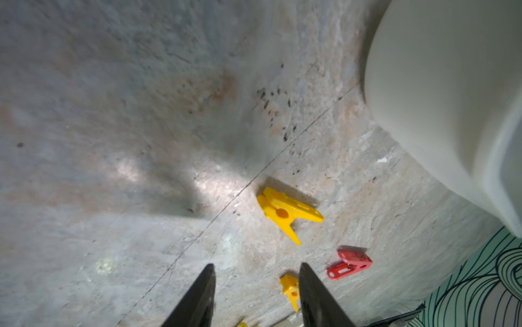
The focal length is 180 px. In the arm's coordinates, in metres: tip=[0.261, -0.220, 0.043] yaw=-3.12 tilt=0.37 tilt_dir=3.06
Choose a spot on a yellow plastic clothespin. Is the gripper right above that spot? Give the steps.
Yellow plastic clothespin: pixel (281, 208)
Going straight down, the gripper lands at: (238, 221)
Offset right in the image ≈ 0.026 m
Offset up in the image ≈ 0.012 m
Image right, in the arm's axes = (cos(yaw), sin(yaw)) = (cos(-3.12), sin(-3.12)) = (-1.000, -0.022)
Image up, in the arm's axes = (-sin(yaw), cos(yaw)) = (0.022, -1.000)
Move = offset right × image right + offset up × image up = 0.026 × (-1.000, -0.022) + 0.012 × (0.022, -1.000) = (-0.026, -0.013) m
Goal = tip + move = (0.261, -0.220) + (-0.026, -0.013) = (0.235, -0.233) m
Distance to move = √((-0.026)² + (-0.013)²) = 0.029 m
Lined up (within 0.02 m)? 0.029 ≥ 0.02, so no
